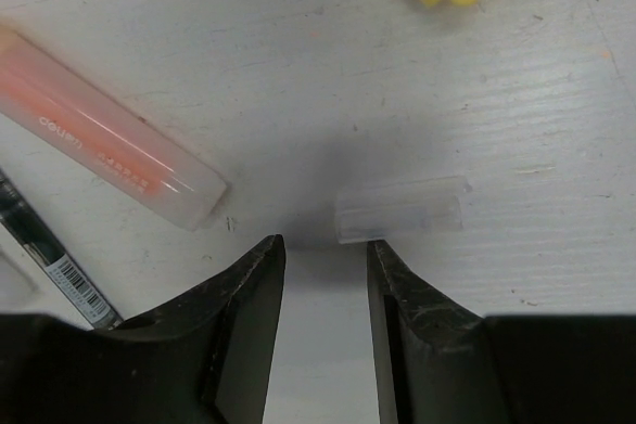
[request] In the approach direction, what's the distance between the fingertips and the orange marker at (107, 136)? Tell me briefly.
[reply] 0.014 metres from the fingertips.
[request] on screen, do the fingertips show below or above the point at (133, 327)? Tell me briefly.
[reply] In the image, the fingertips are above the point at (133, 327).
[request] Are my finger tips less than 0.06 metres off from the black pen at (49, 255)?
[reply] No
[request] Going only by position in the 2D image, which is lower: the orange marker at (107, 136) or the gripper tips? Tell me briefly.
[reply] The gripper tips are lower in the 2D image.
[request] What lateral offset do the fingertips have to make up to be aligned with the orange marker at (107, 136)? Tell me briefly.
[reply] Just about 0.065 metres to the left.
